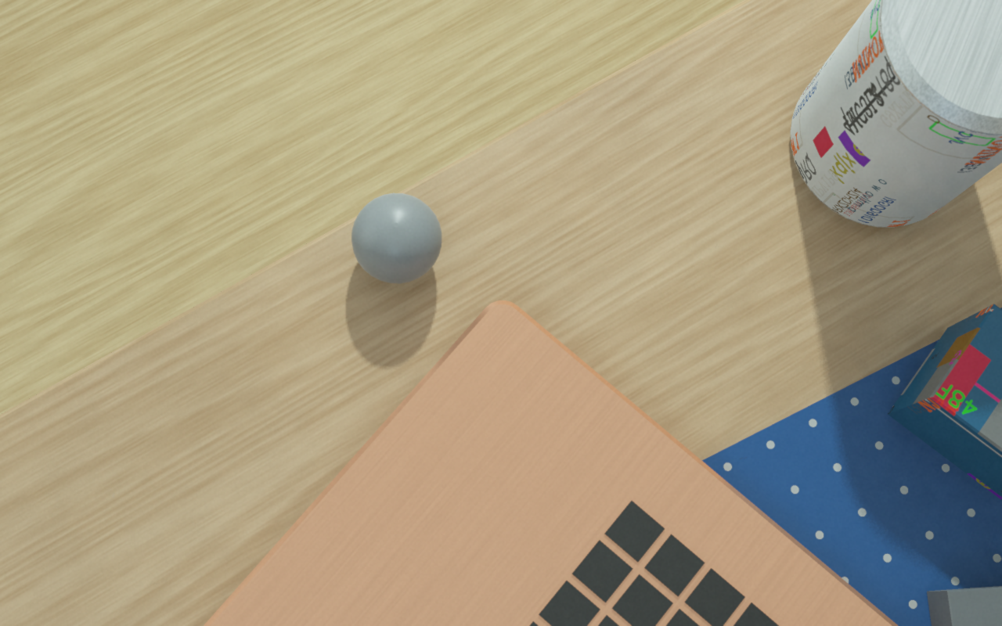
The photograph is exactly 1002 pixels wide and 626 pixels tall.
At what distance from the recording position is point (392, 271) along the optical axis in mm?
454

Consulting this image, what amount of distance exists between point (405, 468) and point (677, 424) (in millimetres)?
108

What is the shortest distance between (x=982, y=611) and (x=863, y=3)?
0.834 ft

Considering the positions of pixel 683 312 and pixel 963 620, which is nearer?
pixel 963 620

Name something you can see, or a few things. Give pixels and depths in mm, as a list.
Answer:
- ball [396,238]: 448 mm

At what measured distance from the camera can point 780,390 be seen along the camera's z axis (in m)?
0.48

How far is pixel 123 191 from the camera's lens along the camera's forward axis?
1.27 m

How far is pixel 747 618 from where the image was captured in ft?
1.46

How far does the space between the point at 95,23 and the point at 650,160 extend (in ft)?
3.25

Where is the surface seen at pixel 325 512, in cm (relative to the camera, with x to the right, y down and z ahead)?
(-6.4, 7.3, 44.4)

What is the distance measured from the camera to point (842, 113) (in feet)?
1.45

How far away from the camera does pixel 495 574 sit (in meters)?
0.44

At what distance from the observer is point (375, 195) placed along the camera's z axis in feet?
4.23

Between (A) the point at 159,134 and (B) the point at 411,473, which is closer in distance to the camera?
(B) the point at 411,473

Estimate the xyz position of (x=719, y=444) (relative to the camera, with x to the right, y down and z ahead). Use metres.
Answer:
(0.085, 0.051, 0.473)

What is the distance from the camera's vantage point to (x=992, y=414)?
437mm

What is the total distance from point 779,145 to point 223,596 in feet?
0.93
